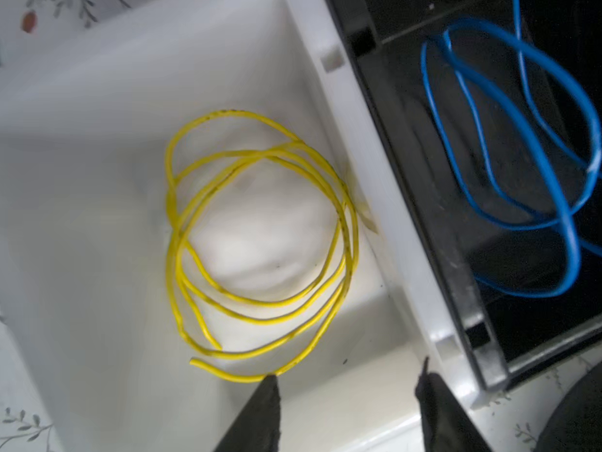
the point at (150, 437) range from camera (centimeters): 13
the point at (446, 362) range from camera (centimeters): 10
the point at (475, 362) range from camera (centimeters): 10
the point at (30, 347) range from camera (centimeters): 11
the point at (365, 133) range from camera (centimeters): 10
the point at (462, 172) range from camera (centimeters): 16
